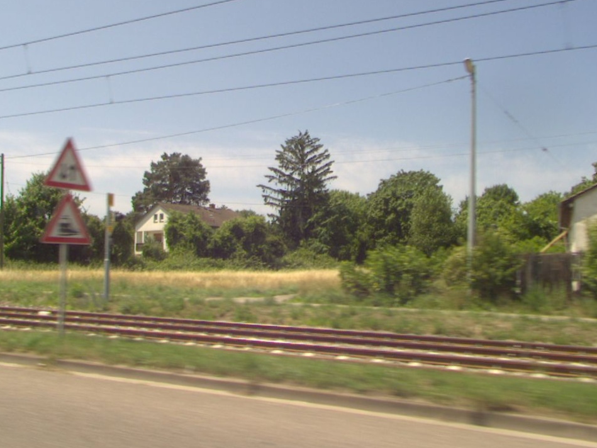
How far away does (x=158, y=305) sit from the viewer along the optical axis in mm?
17898

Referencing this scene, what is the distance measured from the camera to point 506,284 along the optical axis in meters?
21.9

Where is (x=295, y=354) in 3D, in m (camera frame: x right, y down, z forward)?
(-0.07, 2.32, 11.39)

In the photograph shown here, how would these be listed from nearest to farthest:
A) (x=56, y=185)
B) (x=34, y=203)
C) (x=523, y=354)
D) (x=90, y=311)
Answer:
1. (x=56, y=185)
2. (x=523, y=354)
3. (x=90, y=311)
4. (x=34, y=203)

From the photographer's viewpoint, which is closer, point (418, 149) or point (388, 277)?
point (388, 277)

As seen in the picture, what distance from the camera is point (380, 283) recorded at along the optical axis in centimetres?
2218

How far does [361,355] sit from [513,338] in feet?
15.0

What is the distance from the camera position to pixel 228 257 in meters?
75.6

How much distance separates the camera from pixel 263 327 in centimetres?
1520

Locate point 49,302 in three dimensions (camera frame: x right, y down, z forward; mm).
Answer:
(-8073, 2454, 19304)

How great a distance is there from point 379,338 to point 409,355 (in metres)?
3.32

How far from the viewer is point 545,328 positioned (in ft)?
46.8

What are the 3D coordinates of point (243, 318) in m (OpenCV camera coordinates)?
(-1.49, 2.42, 16.40)

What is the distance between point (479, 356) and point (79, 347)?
7.41 meters

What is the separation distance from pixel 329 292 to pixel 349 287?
785mm

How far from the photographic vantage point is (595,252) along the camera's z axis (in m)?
20.2

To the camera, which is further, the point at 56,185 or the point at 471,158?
the point at 471,158

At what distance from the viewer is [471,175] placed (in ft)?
71.4

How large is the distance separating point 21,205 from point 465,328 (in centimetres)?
5927

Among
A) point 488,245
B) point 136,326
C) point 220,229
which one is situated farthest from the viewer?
point 220,229

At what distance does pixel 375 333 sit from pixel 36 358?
351 inches

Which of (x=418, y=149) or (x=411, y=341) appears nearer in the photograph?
(x=411, y=341)

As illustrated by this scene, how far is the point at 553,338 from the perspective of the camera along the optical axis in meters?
13.7
